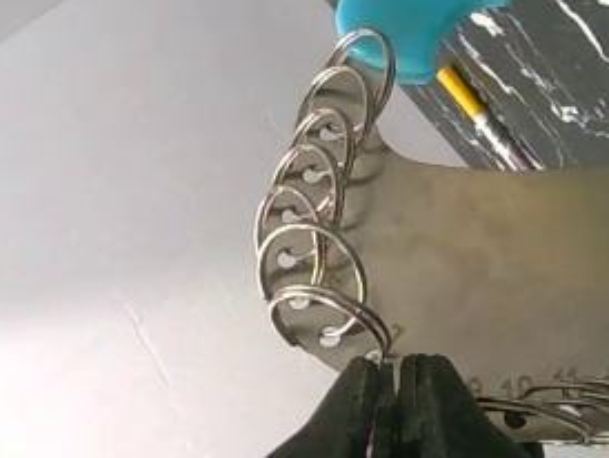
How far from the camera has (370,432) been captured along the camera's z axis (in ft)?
0.36

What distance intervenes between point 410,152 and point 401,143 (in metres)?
0.01

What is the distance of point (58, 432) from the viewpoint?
793mm

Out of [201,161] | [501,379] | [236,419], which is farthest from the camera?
[201,161]

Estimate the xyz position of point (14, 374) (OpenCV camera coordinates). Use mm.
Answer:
(-254, 130, 809)

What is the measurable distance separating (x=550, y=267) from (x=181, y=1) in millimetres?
761

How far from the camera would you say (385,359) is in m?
0.15

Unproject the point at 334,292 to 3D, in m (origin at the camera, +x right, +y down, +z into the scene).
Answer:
(0.006, 0.011, 0.153)

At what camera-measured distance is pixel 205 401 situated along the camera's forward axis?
785 millimetres

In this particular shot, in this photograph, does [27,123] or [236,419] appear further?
[27,123]

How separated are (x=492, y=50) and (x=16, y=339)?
1.672 ft

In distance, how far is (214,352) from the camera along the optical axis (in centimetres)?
79.3

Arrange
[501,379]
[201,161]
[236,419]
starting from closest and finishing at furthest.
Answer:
1. [501,379]
2. [236,419]
3. [201,161]

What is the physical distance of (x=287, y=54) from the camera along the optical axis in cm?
84.3

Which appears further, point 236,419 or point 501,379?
point 236,419

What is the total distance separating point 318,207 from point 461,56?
45.9 cm

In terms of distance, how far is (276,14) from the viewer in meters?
0.85

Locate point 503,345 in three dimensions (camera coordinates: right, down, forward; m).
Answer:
(0.035, 0.021, 0.152)

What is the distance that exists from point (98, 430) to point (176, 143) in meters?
0.27

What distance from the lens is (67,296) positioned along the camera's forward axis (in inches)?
32.21

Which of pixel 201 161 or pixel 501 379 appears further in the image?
pixel 201 161

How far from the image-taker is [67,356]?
2.647 ft

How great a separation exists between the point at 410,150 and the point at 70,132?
1.042 ft
